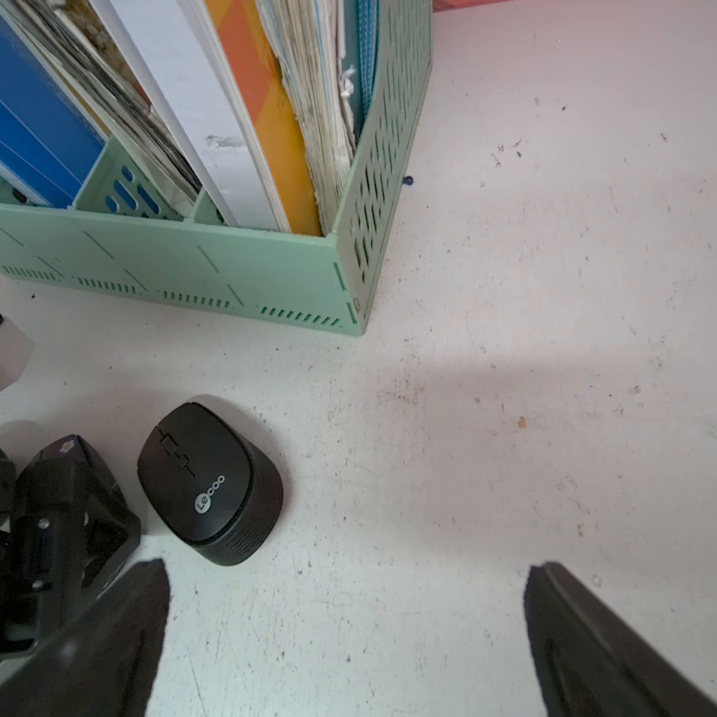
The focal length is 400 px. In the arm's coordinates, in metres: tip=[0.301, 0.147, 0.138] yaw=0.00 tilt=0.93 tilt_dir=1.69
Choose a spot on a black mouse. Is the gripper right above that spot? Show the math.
Black mouse: at (212, 481)
Spot straight below the gripper: (396, 578)
Gap right in the image: about -0.094 m
Gap up in the image: about 0.043 m
Image right, in the arm's axes = (cos(yaw), sin(yaw)) = (cos(0.00), sin(0.00)) = (1.000, 0.000)
Image up, in the arm's axes = (-sin(yaw), cos(yaw)) = (0.000, 1.000)
Move = gap right * image right + gap up * image up = -0.094 * (1.000, 0.000) + 0.043 * (0.000, 1.000) = (-0.094, 0.043) m
Goal = tip + move = (0.301, 0.147) + (-0.094, 0.043) = (0.207, 0.190) m
Distance to move = sqrt((-0.094)^2 + 0.043^2) = 0.103 m
Lined up (within 0.02 m)? 0.103 >= 0.02, so no
